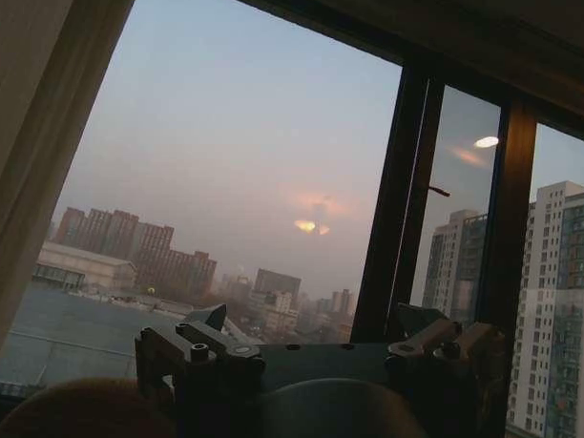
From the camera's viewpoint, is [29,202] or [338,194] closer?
[29,202]

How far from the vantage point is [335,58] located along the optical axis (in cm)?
129.1

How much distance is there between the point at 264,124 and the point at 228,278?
0.488 metres

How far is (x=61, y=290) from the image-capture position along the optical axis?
3.265 ft

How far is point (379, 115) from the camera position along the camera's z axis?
51.90 inches

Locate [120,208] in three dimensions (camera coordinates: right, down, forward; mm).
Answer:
(-476, -29, 1054)

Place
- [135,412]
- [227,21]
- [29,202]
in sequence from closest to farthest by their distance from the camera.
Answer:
1. [135,412]
2. [29,202]
3. [227,21]

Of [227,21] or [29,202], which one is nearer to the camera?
[29,202]

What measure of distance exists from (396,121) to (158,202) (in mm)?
836

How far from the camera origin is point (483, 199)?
54.65 inches

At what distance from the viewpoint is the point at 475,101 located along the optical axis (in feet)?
4.653

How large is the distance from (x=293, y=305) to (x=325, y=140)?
1.777 feet

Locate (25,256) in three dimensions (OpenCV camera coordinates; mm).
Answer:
(-610, 85, 864)

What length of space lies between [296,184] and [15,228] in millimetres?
741

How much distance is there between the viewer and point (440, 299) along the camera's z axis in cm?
130.4

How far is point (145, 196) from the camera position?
3.529 ft

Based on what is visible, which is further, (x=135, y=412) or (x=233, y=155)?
(x=233, y=155)

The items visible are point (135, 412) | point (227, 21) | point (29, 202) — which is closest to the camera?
point (135, 412)

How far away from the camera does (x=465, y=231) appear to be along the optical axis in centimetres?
135.4

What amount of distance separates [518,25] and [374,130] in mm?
592

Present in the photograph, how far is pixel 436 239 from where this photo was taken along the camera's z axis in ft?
4.331

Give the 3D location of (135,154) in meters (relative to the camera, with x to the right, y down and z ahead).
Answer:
(-0.442, -0.184, 1.079)

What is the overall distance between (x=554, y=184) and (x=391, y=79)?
0.770 metres
